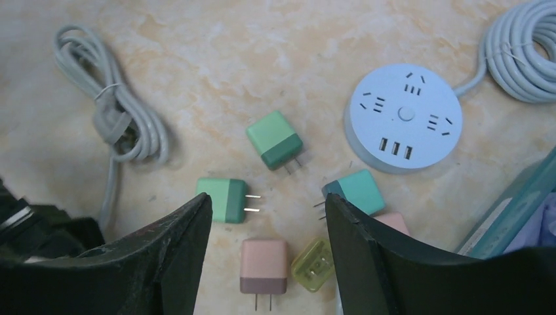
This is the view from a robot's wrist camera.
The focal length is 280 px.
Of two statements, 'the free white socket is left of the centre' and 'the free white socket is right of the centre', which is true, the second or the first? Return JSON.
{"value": "the second"}

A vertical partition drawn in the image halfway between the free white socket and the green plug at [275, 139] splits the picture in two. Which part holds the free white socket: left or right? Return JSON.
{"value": "right"}

